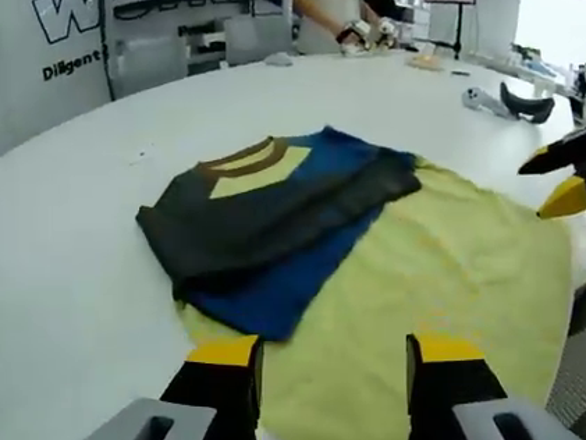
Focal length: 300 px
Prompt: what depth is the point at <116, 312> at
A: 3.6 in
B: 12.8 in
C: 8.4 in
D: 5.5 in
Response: C

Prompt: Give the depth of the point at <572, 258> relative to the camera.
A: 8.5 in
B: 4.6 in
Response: A

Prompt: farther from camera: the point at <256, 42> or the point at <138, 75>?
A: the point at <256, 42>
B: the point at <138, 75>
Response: A

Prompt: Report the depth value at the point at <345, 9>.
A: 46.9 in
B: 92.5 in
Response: A

